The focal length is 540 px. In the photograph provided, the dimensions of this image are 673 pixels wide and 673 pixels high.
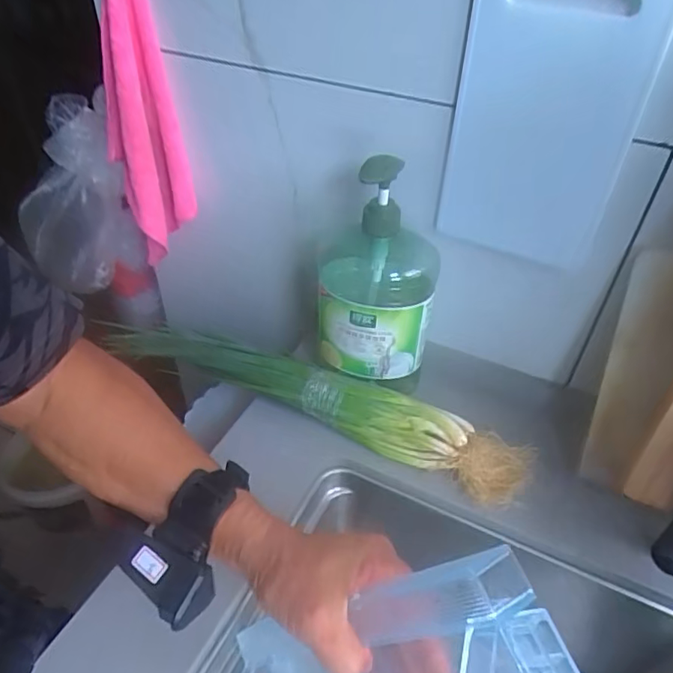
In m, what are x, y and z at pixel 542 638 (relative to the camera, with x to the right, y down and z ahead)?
(0.099, 0.145, 0.259)

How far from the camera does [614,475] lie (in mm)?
530

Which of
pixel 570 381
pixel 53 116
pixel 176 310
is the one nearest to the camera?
pixel 570 381

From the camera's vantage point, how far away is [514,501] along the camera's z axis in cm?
52.6

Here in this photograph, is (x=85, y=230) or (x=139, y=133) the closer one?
(x=139, y=133)

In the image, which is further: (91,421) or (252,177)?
(252,177)

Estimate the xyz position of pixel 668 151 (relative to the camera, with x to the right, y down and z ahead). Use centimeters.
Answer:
(27.3, -15.3, 44.5)

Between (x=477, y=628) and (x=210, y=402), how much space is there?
547mm

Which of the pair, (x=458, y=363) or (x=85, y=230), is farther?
(x=85, y=230)

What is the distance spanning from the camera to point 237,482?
1.283ft

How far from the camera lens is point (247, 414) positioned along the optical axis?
616 mm

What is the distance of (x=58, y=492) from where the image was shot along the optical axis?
137.9cm

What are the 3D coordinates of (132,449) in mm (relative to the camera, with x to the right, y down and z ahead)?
(-147, 81, 389)

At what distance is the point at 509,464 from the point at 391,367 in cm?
15.4

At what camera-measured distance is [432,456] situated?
21.59 inches

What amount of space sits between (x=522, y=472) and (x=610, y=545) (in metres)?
0.10

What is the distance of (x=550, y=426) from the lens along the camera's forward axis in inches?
24.22

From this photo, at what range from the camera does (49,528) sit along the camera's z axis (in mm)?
1389

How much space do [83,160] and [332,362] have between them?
1.424ft

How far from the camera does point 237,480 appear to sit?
0.39 m

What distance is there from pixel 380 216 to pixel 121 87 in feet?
1.13

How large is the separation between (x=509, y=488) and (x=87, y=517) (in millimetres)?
1233

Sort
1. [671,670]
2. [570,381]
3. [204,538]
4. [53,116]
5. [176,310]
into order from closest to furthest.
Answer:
[204,538] < [671,670] < [570,381] < [53,116] < [176,310]
